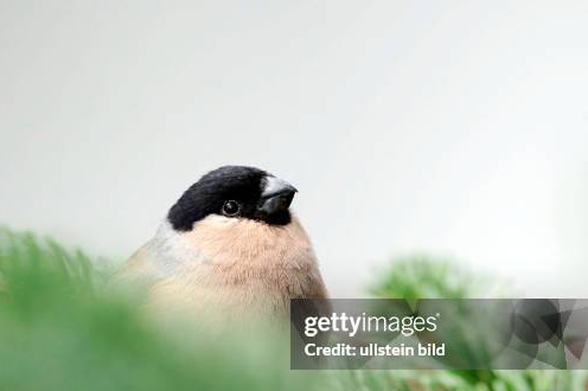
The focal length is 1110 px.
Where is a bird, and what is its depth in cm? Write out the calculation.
Location: (230, 249)
Edge pixels: (121, 268), (306, 237)
Size in the image = sqrt((306 - 121)**2 + (268 - 237)**2) = 188 px
True size ~ 5.5 cm
Distance from the camera = focal length * true size / size in the image = 1110 * 5.5 / 188 = 32.5 cm
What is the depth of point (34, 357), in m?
0.165
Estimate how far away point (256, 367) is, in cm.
17.3
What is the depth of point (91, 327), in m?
0.168
